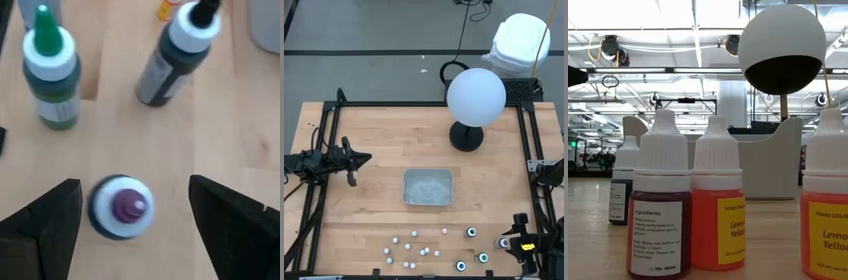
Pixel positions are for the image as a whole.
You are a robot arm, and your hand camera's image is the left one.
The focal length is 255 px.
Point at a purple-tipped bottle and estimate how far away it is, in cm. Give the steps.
Location: (122, 205)
Opposite edges: (121, 175), (121, 239)
Size in the image = 239 - 175 = 64 px
Real size ~ 3.0 cm
Depth = focal length * real size / size in the image = 255 * 3.0 / 64 = 12.0 cm
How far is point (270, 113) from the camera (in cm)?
25.6
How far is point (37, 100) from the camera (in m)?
0.168
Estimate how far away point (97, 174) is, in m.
0.213
